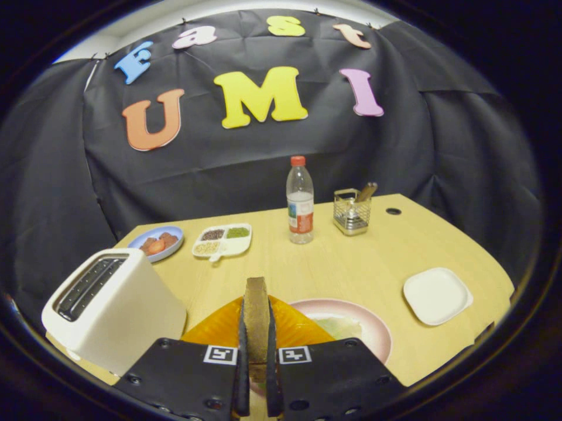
1. Which is nearer in depth, the table at [293, 263] or the pink plate at [372, 327]? Format: JSON
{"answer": "pink plate"}
2. What's the camera depth reading for point [305, 266], in centimetres? Format: JSON
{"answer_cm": 38.6}
3. How far does point [232, 281] lie from the point of view of this shot, in centimetres? Format: JSON
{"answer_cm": 35.4}
